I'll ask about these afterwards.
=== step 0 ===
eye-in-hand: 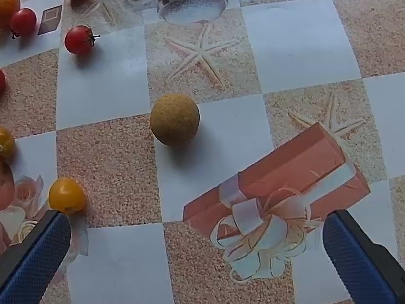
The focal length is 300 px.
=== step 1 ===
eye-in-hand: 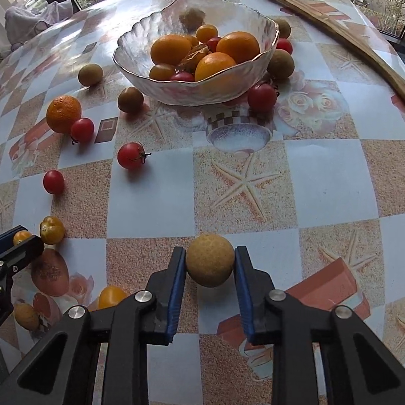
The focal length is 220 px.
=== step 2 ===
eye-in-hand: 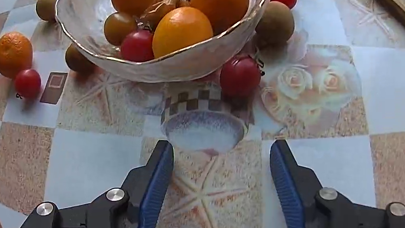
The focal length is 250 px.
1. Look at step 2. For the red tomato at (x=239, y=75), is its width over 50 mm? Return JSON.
{"value": false}
